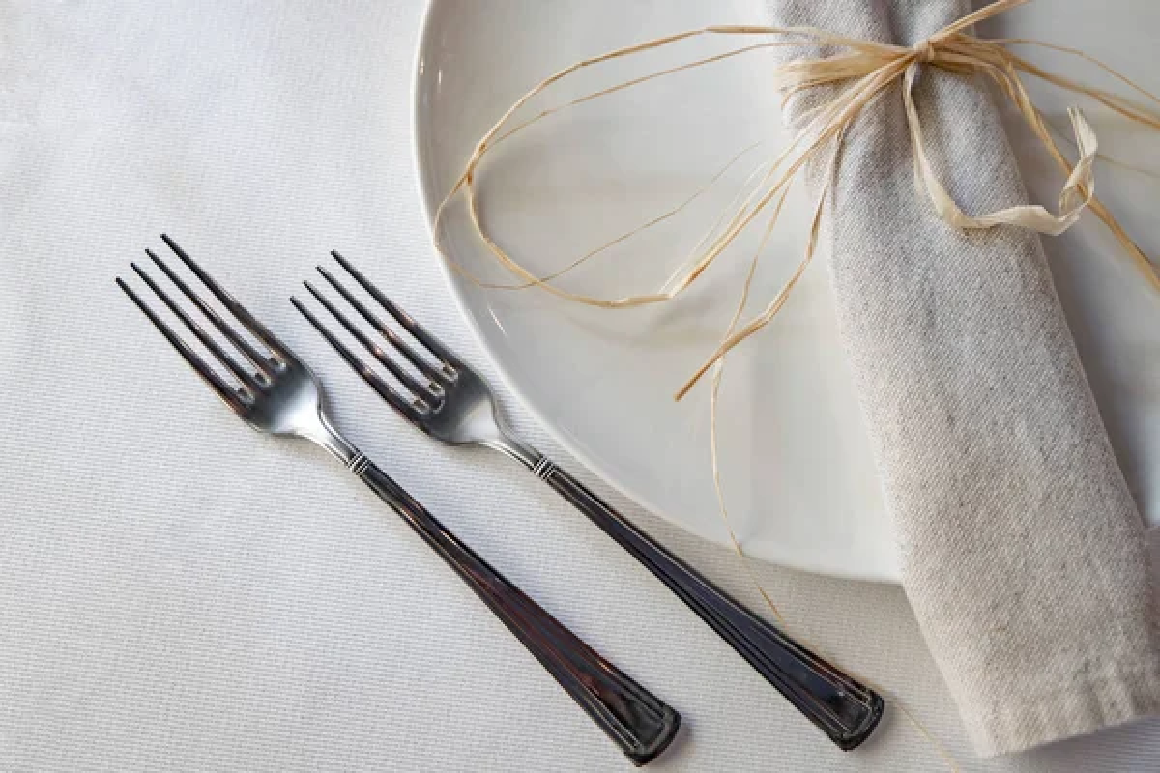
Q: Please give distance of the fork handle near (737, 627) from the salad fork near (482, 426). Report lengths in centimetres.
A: ~8.3 cm
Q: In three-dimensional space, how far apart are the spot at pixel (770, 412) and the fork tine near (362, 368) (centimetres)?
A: ~10.7 cm
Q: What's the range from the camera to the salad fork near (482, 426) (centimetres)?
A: ~42.0 cm
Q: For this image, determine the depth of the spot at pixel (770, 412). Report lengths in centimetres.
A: ~39.8 cm
